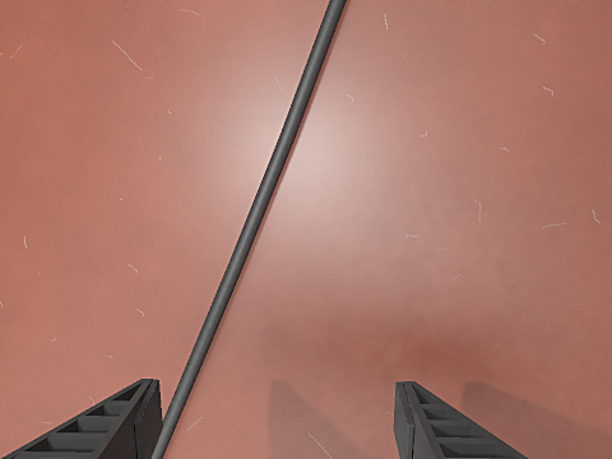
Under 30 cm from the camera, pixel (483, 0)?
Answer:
yes
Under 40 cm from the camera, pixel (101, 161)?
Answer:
yes
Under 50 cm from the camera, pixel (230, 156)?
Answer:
yes
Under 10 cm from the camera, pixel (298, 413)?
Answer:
no
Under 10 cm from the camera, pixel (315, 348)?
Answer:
no
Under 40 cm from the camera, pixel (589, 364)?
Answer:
yes
